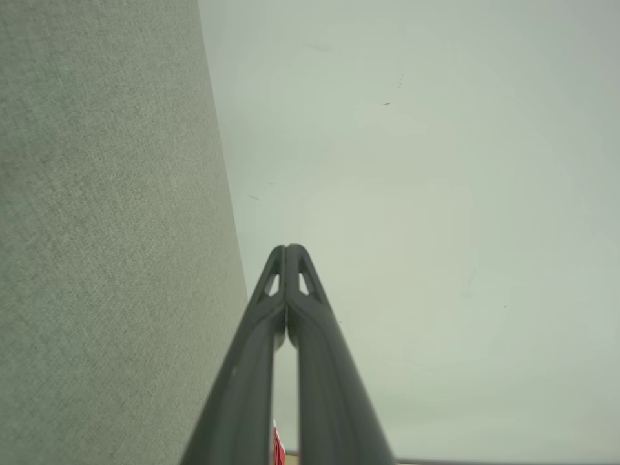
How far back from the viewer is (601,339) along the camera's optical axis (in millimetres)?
702

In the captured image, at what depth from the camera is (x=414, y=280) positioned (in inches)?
25.71

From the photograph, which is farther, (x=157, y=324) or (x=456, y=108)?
(x=456, y=108)

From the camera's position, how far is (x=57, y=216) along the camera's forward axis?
0.497ft

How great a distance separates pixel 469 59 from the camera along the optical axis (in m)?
0.501

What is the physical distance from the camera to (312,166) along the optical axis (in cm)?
57.8

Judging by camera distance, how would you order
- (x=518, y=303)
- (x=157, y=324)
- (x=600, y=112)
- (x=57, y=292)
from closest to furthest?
(x=57, y=292)
(x=157, y=324)
(x=600, y=112)
(x=518, y=303)

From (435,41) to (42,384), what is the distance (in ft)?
2.005

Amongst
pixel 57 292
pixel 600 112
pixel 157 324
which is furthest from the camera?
pixel 600 112

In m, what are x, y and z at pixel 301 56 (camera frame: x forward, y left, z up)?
(0.501, 0.013, 0.279)

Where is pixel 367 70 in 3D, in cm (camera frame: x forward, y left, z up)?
(51.8, -9.3, 26.2)

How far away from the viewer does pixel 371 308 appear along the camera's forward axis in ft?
2.260

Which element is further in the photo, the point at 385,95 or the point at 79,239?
the point at 385,95

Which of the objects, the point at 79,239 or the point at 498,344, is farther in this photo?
the point at 498,344

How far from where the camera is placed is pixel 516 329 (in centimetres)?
69.9

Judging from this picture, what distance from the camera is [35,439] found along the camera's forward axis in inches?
5.32

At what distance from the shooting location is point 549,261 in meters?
0.623

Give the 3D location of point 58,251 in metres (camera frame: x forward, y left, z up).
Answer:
(0.152, 0.134, -0.010)

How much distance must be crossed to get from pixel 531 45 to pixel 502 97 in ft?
0.244

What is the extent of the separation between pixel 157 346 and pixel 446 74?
0.559 metres

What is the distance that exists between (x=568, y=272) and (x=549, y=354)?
0.743ft

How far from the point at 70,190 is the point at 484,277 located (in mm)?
692

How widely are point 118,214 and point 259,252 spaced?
0.453m
